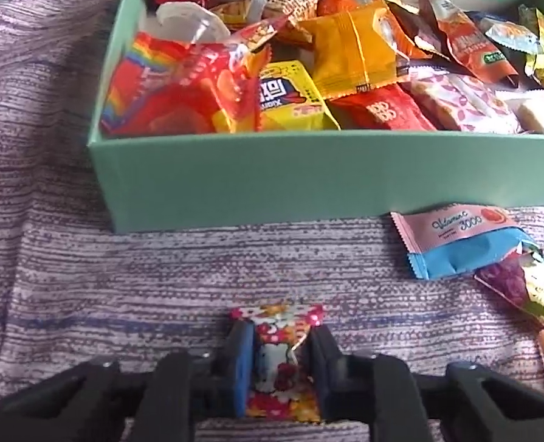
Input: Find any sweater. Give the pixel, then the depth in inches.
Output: no sweater in view
Input: Where in the image can you see a red candy?
Output: <277, 365>
Input: Which is nearer to the camera, would you say: the surface at <188, 349> or the surface at <290, 334>?
Output: surface at <290, 334>
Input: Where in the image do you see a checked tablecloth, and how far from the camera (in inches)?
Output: checked tablecloth not found
